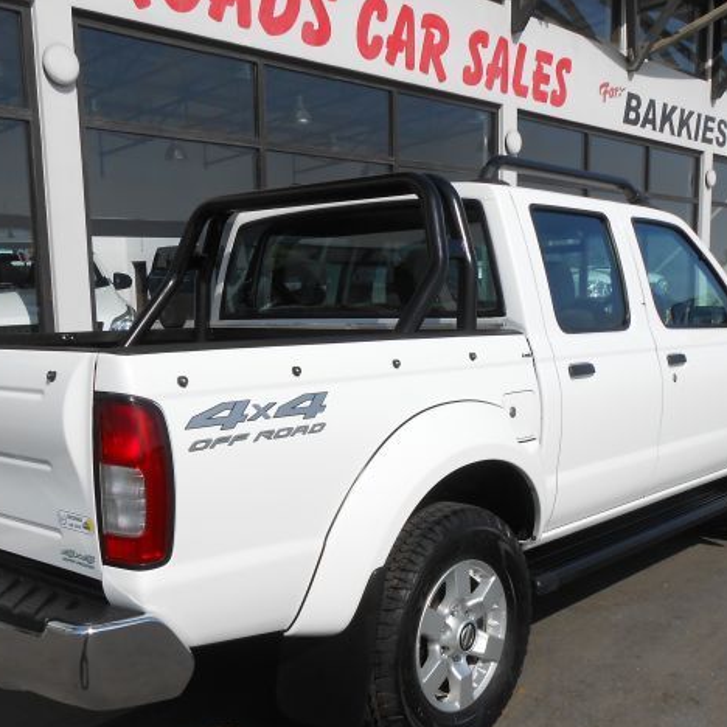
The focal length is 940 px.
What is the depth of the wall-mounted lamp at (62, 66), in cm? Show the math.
Endpoints: (62, 42), (62, 91)
Physical size ≈ 34.1 cm
Size in the image = 91 − 42 = 49 px
Distance = focal length × physical size ÷ size in the image = 940 × 34.1 ÷ 49 = 654.2 cm
